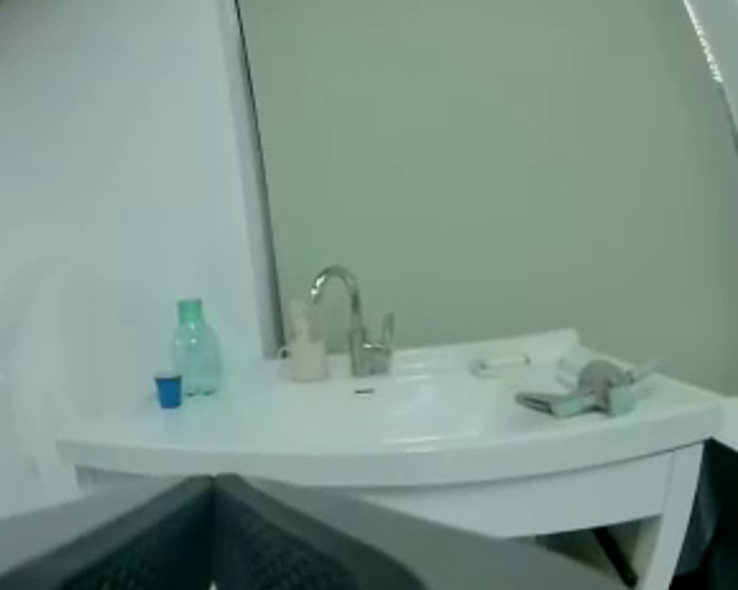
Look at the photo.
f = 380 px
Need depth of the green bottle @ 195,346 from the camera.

85.3 cm

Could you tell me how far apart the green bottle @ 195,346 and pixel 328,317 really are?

39.5 cm

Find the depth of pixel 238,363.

99.2 cm

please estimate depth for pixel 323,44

109.1 cm

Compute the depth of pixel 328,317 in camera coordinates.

111.1 cm

